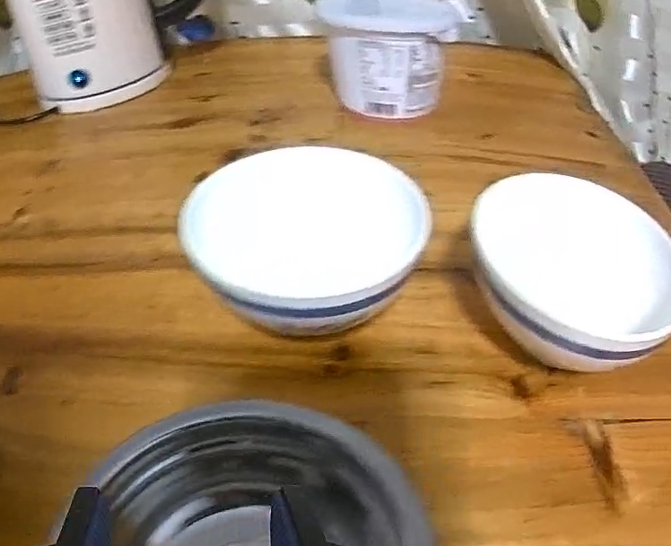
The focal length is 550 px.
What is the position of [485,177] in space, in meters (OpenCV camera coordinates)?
(0.111, -0.070, 0.388)

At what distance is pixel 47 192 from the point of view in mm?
382

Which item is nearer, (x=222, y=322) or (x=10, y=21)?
(x=222, y=322)

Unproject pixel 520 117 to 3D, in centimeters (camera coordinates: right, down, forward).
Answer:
(17.2, -14.1, 46.7)

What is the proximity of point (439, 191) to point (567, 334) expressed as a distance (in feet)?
0.603

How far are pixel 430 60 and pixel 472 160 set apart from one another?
0.085 metres

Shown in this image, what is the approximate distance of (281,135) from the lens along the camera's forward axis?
1.410ft

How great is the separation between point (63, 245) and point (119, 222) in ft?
0.136

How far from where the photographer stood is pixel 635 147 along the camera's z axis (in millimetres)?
687

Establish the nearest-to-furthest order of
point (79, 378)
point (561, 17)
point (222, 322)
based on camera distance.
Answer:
point (79, 378)
point (222, 322)
point (561, 17)

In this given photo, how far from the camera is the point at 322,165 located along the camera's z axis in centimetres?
28.6

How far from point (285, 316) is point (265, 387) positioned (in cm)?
4.7

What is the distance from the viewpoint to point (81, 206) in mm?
363

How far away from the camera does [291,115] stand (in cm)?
45.8

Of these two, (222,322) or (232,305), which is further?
(222,322)

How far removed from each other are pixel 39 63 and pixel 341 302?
435 millimetres

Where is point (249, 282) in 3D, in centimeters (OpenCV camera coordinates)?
(-3.4, 0.4, 21.6)

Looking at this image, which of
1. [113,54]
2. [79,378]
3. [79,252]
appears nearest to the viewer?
[79,378]

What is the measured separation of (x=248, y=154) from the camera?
408 millimetres

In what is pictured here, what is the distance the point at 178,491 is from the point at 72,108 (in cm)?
43.7

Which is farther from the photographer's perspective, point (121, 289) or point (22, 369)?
point (121, 289)

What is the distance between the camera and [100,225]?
1.134 ft

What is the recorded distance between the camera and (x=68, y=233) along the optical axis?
0.341 meters
